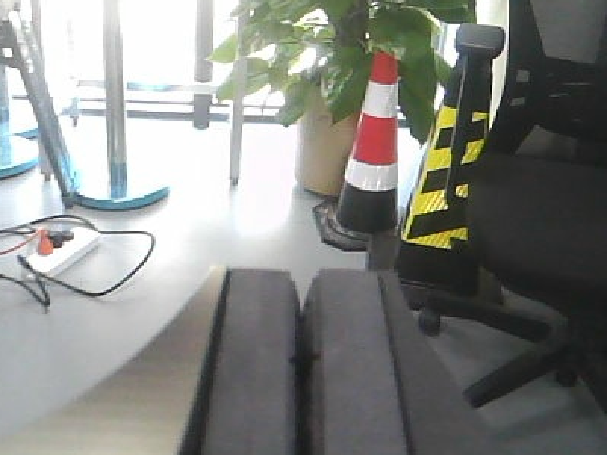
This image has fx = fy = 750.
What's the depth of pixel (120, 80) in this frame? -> 201 cm
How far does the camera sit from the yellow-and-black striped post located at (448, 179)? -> 137 cm
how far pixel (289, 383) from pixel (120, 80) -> 202 cm
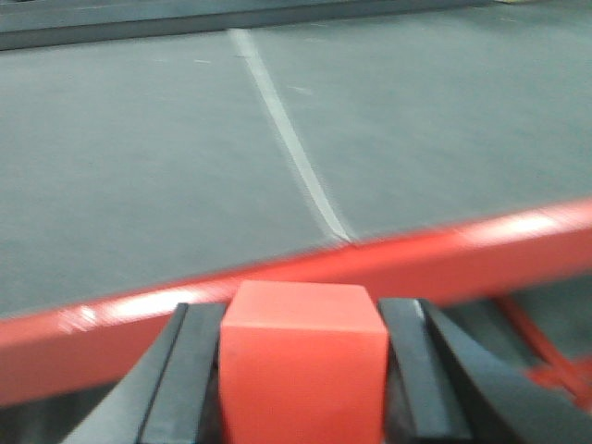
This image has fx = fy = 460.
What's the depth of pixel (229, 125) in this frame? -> 77 cm
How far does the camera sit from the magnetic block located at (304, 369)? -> 9 cm
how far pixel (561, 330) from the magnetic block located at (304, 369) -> 153 cm
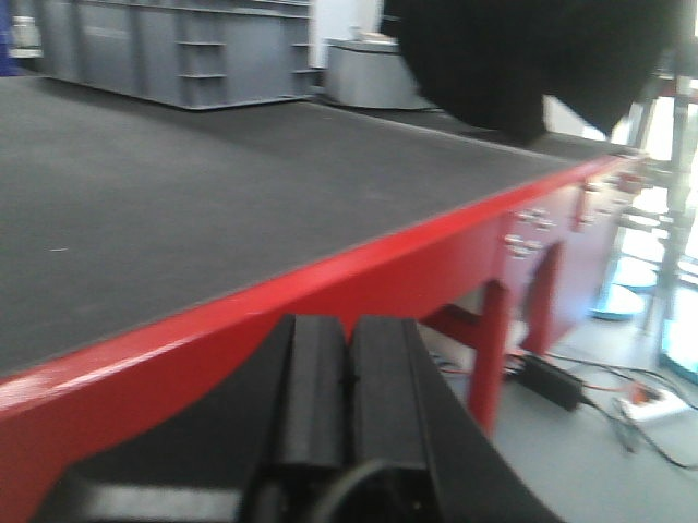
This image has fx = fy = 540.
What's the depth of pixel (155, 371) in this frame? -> 34 cm
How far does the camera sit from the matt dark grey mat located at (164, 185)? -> 68 cm
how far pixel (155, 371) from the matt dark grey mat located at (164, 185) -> 39 cm
